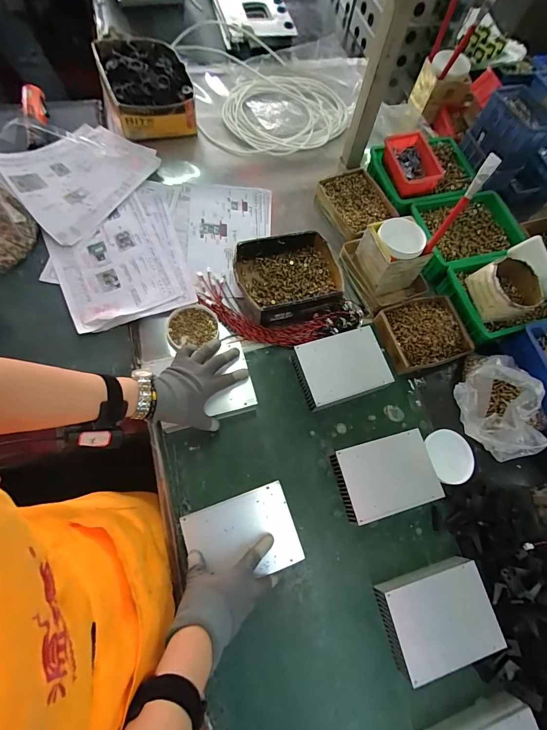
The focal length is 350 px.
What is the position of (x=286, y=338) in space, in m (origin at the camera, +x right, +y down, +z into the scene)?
(0.027, -0.051, 0.687)

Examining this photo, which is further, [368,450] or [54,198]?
[54,198]

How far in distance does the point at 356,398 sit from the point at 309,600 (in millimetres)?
349

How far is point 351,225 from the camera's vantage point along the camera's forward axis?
2.592 feet

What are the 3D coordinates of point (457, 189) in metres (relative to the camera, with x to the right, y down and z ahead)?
(0.427, -0.404, 0.788)

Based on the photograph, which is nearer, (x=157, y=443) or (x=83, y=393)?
(x=83, y=393)

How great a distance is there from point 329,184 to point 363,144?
146 millimetres

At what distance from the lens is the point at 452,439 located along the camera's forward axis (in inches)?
24.90

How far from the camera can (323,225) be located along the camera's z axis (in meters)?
0.831

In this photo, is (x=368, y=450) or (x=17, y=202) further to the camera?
(x=17, y=202)

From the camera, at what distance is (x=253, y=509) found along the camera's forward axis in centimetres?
53.6

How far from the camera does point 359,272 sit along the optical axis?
75.1 cm

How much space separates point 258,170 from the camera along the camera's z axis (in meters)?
0.893

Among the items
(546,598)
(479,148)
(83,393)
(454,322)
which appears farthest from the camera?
(479,148)

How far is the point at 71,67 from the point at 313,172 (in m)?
1.758

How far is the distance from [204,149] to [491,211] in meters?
0.729

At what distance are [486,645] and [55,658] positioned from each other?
0.576 m

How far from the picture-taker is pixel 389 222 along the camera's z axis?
2.262ft

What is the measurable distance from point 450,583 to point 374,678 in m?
0.181

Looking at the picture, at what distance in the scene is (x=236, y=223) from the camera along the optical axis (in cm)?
82.4

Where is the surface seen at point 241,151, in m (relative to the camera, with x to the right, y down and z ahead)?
(-0.081, -0.557, 0.919)

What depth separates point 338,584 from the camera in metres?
0.548

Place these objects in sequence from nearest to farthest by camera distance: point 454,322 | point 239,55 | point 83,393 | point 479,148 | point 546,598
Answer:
1. point 83,393
2. point 546,598
3. point 454,322
4. point 479,148
5. point 239,55
